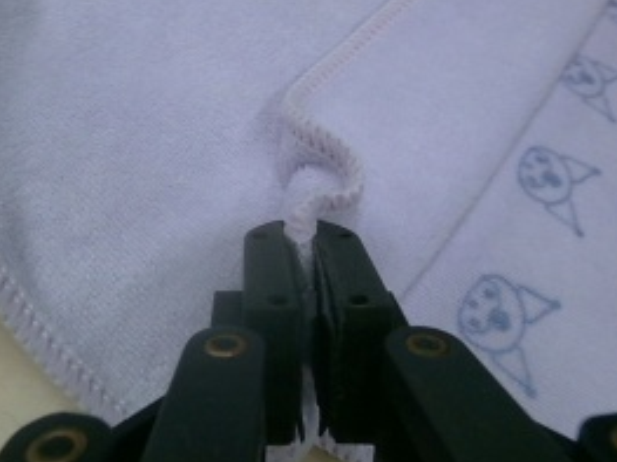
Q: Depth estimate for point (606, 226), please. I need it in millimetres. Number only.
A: 164
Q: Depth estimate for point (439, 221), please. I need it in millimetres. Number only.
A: 133
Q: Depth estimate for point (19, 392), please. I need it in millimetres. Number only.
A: 80
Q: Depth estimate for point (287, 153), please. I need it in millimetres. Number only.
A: 123
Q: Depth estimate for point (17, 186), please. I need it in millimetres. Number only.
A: 90
